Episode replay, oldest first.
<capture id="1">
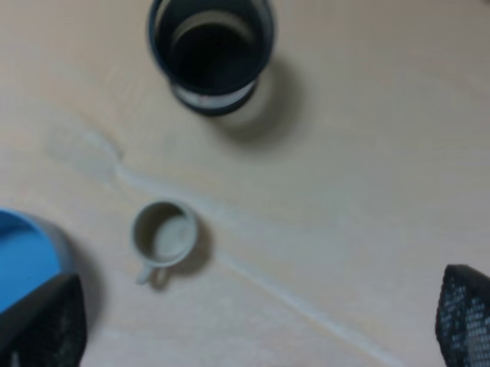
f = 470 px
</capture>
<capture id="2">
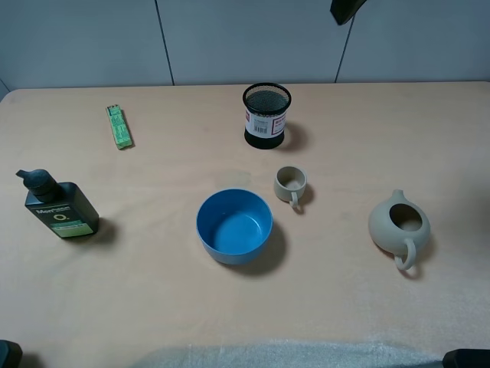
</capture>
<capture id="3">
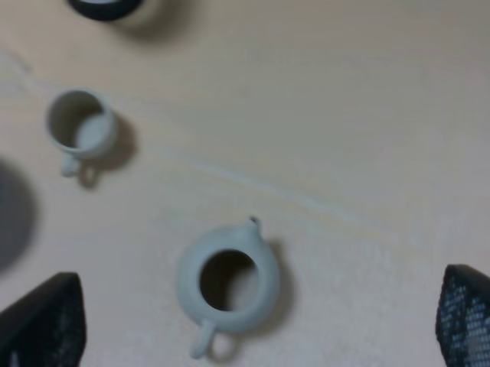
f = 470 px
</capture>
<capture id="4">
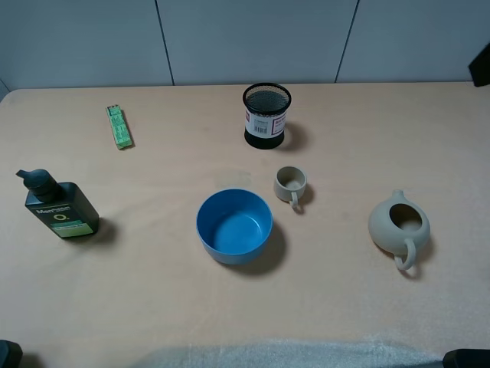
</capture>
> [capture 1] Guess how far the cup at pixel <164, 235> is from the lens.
about 0.416 m
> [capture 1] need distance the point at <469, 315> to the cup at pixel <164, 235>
about 0.341 m
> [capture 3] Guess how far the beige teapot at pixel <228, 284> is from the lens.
about 0.415 m
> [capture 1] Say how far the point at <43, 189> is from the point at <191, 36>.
about 0.186 m
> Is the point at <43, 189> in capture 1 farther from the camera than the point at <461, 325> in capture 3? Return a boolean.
true
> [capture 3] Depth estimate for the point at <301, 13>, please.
about 0.470 m
